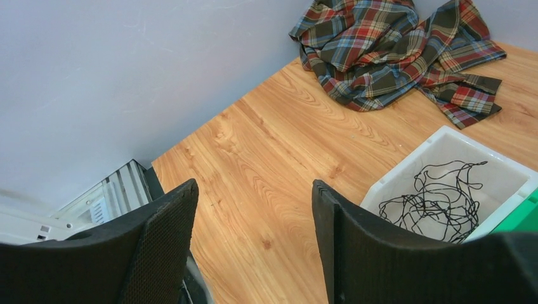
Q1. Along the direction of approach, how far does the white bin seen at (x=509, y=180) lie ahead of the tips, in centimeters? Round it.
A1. To be level with the white bin seen at (x=509, y=180), the gripper must still advance 10cm.

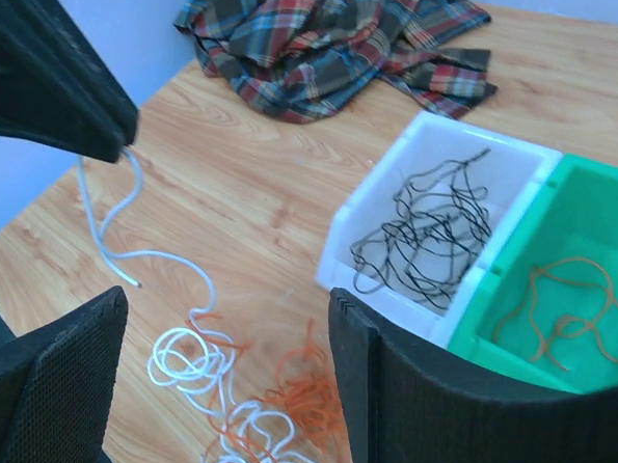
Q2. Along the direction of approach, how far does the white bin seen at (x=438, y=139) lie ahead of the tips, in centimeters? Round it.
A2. To be level with the white bin seen at (x=438, y=139), the gripper must still advance 25cm.

